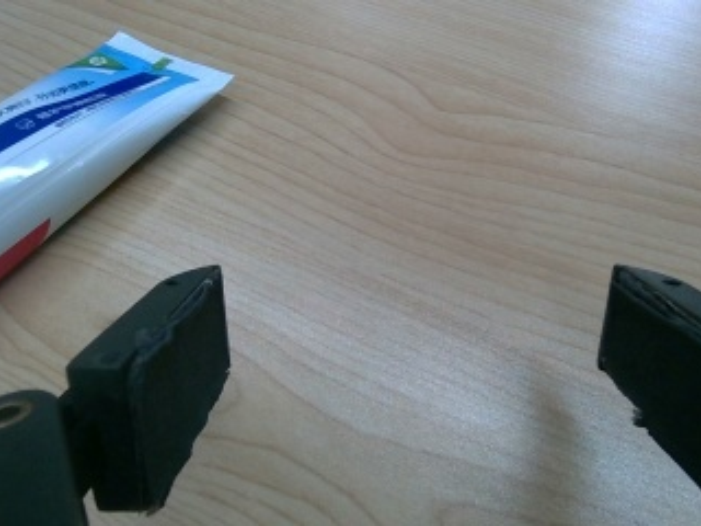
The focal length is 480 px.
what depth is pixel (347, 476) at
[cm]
It's roughly 11.0 cm from the lens.
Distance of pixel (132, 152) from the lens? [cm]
Approximately 15.4 cm.
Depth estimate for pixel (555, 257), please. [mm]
It's 136 mm away.
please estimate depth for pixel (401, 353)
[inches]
Pixel (401, 353) sits about 4.9 in away.
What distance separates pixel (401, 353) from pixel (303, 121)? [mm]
It comes to 93 mm.
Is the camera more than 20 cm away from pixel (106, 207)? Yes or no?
No.
